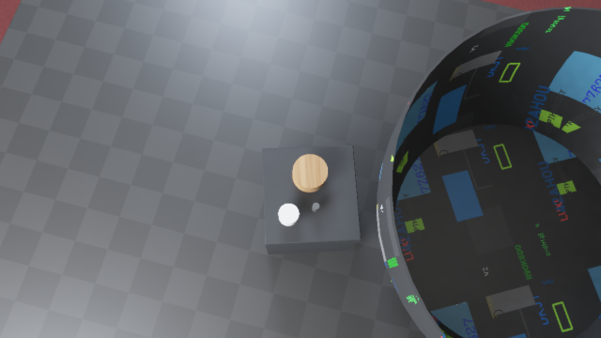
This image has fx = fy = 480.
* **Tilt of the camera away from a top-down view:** 16 degrees
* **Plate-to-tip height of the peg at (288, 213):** 0.009 m
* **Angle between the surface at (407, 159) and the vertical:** 27 degrees
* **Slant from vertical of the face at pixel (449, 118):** 26 degrees
